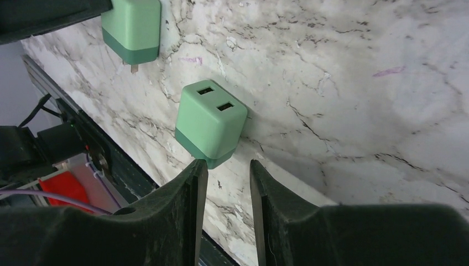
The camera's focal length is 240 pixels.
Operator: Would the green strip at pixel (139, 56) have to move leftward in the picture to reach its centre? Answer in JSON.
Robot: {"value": "no"}
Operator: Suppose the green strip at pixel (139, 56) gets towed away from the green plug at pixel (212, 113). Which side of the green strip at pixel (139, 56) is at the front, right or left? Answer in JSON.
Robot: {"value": "left"}
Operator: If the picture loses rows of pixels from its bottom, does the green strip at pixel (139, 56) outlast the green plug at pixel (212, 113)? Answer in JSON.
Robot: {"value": "yes"}
